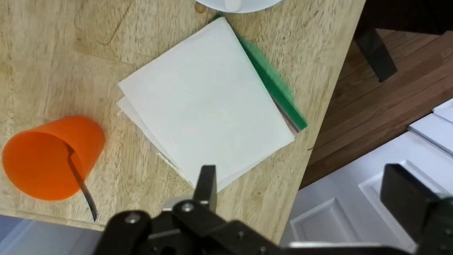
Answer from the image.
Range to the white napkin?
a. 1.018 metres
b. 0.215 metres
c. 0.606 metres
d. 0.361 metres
d
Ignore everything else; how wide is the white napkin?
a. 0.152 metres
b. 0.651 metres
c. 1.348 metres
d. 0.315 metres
a
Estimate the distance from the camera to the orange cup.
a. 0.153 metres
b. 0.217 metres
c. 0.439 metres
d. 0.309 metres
d
